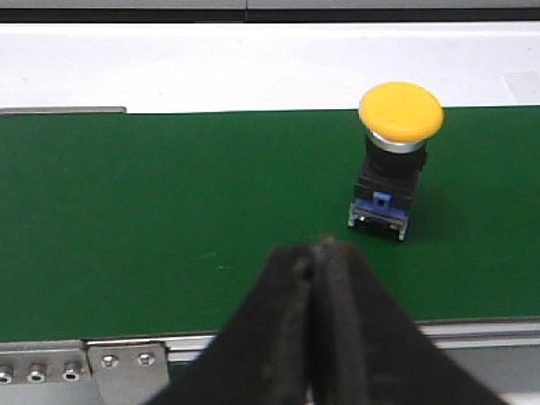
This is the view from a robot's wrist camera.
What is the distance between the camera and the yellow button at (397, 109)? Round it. Around 31cm.
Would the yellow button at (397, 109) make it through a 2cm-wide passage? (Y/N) N.
